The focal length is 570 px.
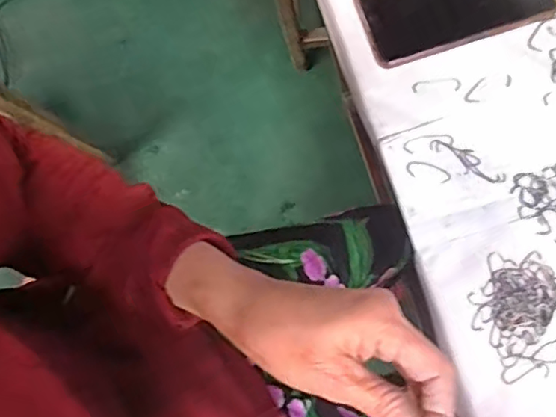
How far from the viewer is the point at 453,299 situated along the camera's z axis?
43.4cm

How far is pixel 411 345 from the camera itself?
266 mm

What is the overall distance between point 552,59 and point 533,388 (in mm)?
276

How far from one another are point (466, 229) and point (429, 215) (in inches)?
1.28

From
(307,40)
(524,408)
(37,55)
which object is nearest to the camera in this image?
(524,408)

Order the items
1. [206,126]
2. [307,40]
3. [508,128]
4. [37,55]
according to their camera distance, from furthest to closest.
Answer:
[37,55]
[206,126]
[307,40]
[508,128]

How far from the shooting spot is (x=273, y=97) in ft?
4.503

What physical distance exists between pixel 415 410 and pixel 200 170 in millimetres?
1114

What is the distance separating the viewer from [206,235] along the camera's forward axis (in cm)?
33.8

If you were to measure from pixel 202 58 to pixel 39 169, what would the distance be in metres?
1.138

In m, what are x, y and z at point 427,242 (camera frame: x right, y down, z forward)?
(0.122, 0.028, 0.448)

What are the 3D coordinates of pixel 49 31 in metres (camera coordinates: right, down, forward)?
(-0.565, -0.457, 1.585)

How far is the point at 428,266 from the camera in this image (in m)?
0.445

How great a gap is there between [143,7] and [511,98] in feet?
4.212

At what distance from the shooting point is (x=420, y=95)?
0.472 meters

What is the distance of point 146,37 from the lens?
1.524 meters

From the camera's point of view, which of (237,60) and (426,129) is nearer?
(426,129)

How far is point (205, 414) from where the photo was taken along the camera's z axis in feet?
1.339

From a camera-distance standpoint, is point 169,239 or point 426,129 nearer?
point 169,239

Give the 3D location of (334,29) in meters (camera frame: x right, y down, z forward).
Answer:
(0.053, -0.162, 0.509)

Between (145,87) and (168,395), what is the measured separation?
118.3 centimetres

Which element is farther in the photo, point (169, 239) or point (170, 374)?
point (170, 374)

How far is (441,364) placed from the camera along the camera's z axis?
0.264 meters
